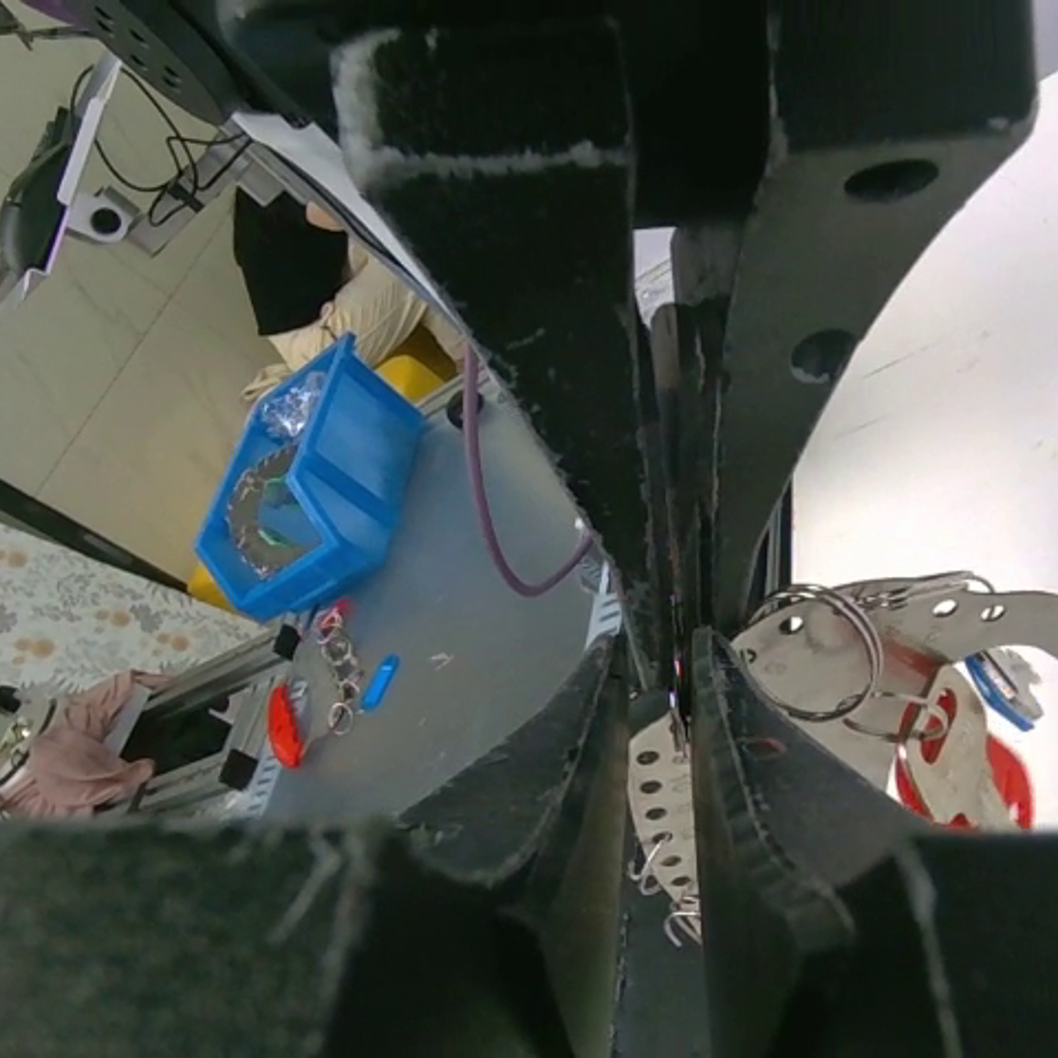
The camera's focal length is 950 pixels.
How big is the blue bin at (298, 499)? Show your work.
Physical size ≈ 25.6 cm
Opposite edges: (260, 616), (370, 368)
Apparent size = √((370 − 260)² + (616 − 368)²) = 271 px
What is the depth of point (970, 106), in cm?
7.3
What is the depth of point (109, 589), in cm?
238.9
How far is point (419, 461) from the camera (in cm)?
92.8
